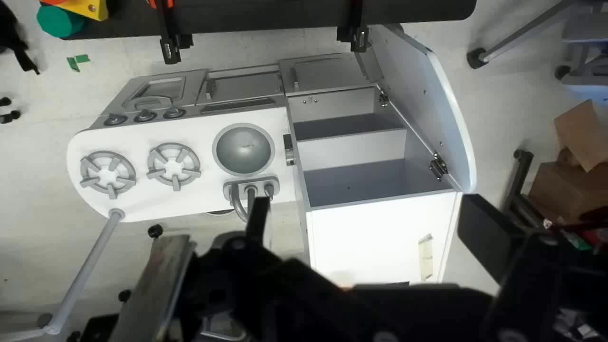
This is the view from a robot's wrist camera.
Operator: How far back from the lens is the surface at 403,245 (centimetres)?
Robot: 62.5
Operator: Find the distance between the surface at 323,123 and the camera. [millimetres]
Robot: 845
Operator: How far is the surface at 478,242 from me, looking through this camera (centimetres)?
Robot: 14.6
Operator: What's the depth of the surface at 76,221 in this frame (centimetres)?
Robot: 156.1
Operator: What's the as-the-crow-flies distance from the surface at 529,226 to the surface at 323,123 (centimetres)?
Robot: 129.9
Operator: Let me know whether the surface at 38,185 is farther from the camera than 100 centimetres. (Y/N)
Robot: Y.
